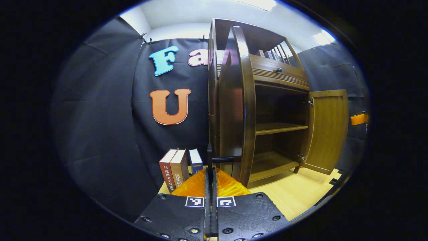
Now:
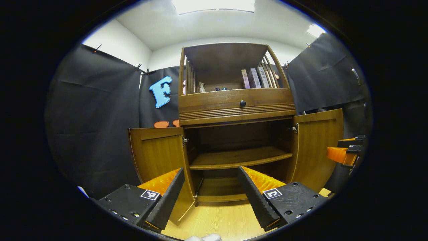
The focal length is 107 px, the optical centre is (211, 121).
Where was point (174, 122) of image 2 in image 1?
[176, 91]
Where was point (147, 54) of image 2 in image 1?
[149, 29]
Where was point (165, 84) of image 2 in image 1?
[170, 52]
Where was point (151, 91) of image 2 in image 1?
[152, 58]
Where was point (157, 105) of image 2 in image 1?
[156, 73]
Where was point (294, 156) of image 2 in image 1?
[310, 127]
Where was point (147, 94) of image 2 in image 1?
[145, 62]
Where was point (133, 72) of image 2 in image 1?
[136, 39]
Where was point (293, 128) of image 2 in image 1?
[309, 101]
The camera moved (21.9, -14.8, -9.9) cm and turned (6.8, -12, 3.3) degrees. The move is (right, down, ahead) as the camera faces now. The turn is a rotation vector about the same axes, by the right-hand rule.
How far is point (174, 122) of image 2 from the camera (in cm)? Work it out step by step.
Match in image 1: (176, 91)
Lens distortion: too large to triangulate
Depth: about 89.0 cm
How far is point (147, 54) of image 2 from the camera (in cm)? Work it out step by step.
Match in image 1: (149, 29)
Lens distortion: too large to triangulate
Depth: about 125.6 cm
